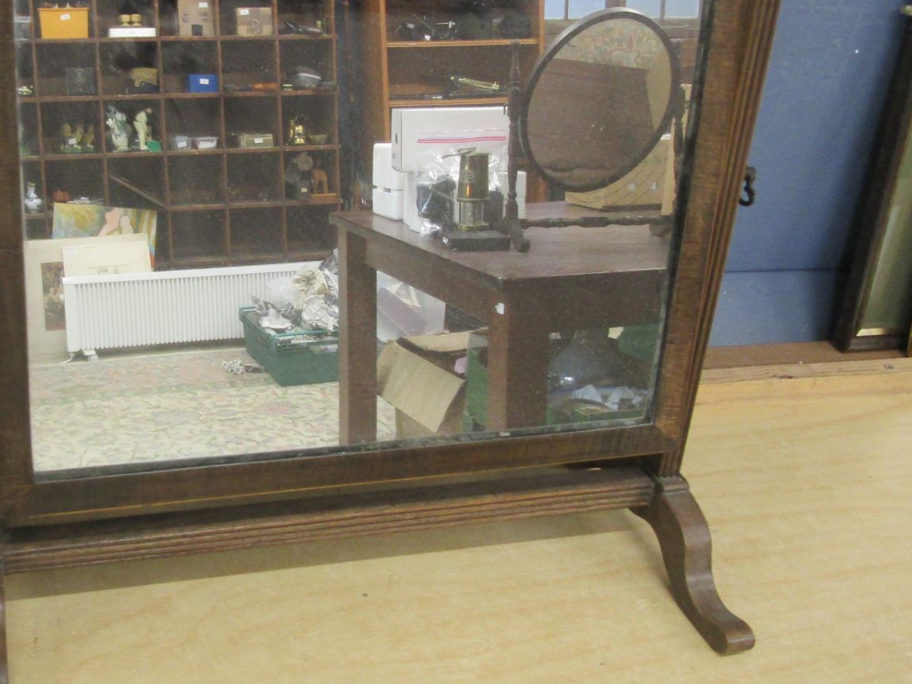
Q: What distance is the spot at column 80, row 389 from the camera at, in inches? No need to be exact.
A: 26 inches
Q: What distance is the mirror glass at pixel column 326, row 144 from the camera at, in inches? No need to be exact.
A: 26 inches
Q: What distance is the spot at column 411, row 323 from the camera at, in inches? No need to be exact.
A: 28 inches
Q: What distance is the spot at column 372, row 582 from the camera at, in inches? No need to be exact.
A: 31 inches
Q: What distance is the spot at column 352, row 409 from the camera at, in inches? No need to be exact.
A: 28 inches
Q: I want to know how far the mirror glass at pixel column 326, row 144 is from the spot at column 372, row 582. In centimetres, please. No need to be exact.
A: 32 centimetres
